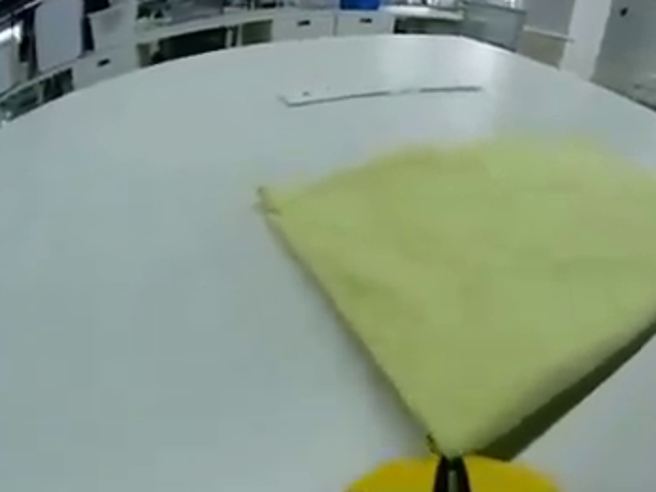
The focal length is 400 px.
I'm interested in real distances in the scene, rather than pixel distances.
What is the Euclidean distance between the spot at pixel (114, 276) and the spot at pixel (553, 27)?
452.2 centimeters

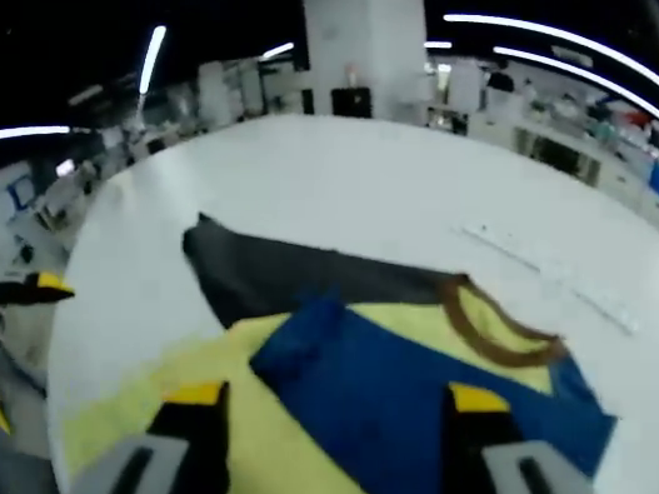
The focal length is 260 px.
What is the Euclidean distance between the spot at pixel (251, 56) and the spot at pixel (140, 258)?
572.4 centimeters

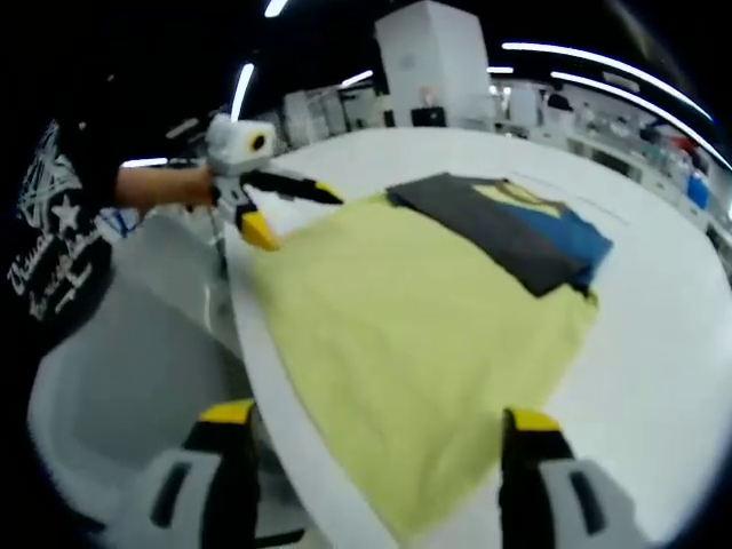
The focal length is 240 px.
What is the Euclidean distance between the spot at pixel (311, 127) and the spot at pixel (374, 230)?
580.9 centimeters

